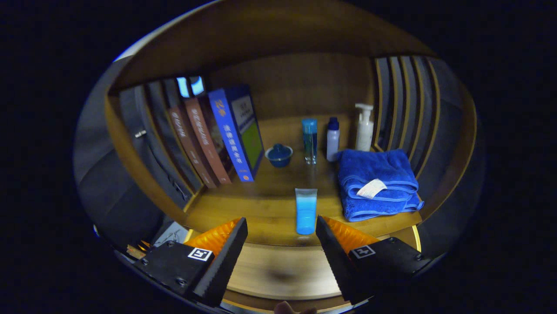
Ranking the spot at pixel (244, 103) and the spot at pixel (265, 128) by distance from the camera, which comes out farther? Answer: The spot at pixel (265, 128).
Ranking the spot at pixel (389, 157) and the spot at pixel (170, 175) by distance from the camera, which comes out farther? Answer: The spot at pixel (170, 175).
Ranking the spot at pixel (296, 92) and the spot at pixel (374, 174) by distance from the camera, which comes out farther? Answer: The spot at pixel (296, 92).
how far away is the spot at pixel (273, 132) from the camera in this shot Answer: 0.463 m.
